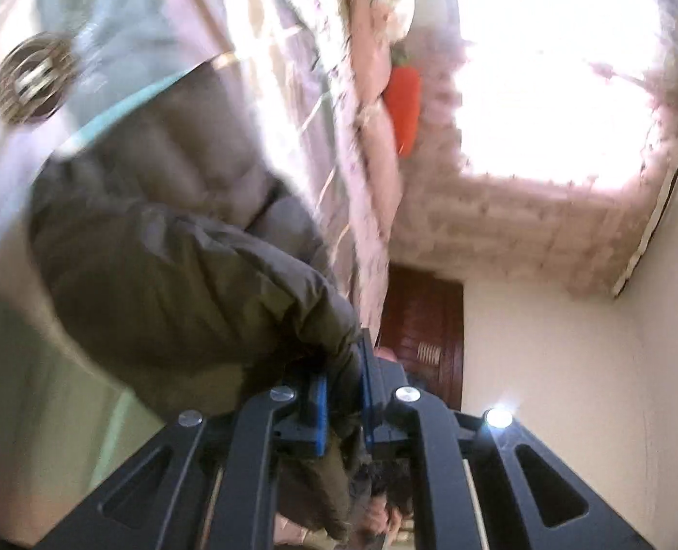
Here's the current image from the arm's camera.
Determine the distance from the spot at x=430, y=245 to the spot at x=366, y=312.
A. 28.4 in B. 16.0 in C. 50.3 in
A.
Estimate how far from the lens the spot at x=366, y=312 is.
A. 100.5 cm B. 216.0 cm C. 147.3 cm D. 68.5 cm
C.
